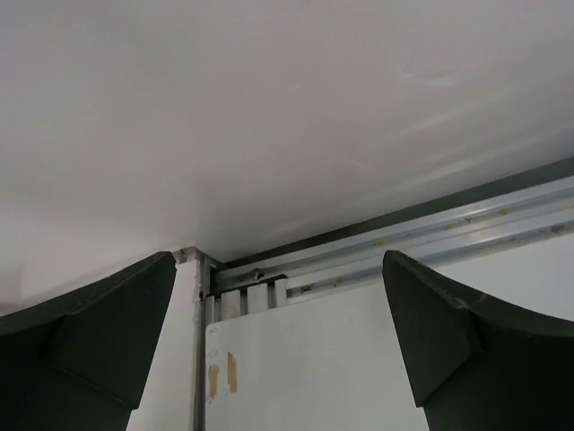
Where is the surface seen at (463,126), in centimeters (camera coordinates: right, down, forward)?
(12.8, -6.9, 25.6)

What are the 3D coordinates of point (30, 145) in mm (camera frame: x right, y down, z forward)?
(-171, -50, 229)

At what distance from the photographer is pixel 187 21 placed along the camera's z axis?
0.17 metres

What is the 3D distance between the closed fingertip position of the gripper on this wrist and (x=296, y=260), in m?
0.20

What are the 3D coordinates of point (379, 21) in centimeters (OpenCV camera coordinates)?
(4.7, -10.4, 18.2)

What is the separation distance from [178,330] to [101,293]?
24.7 centimetres

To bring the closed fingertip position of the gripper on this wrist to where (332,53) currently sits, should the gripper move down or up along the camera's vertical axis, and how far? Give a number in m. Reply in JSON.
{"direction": "up", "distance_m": 0.109}

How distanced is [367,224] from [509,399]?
29.6cm

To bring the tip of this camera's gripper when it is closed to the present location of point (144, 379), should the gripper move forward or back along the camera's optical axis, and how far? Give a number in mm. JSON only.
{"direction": "back", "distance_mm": 27}

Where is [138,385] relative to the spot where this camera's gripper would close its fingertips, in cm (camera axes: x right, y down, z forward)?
(-4.5, 3.9, -3.3)

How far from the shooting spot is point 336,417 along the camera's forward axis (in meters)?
0.24

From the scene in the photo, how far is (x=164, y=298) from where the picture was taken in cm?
14.1

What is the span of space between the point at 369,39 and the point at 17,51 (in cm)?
18.2

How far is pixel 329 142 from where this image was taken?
0.843 ft

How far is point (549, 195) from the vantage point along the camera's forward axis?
0.928 feet

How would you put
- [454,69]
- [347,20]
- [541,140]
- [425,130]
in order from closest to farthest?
1. [347,20]
2. [454,69]
3. [425,130]
4. [541,140]

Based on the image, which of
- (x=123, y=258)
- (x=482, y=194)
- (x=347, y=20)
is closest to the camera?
(x=347, y=20)

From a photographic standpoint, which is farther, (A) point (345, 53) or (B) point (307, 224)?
(B) point (307, 224)

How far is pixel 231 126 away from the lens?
23.4 cm

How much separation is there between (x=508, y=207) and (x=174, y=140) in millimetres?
271

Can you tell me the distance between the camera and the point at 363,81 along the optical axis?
21.3 centimetres

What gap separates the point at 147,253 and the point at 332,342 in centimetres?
22.4

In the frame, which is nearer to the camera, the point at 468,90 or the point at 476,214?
the point at 468,90

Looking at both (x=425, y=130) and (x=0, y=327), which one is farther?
(x=425, y=130)

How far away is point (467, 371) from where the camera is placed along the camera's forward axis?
0.08 m

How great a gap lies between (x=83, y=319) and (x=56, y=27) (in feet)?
0.51

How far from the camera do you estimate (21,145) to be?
228 mm
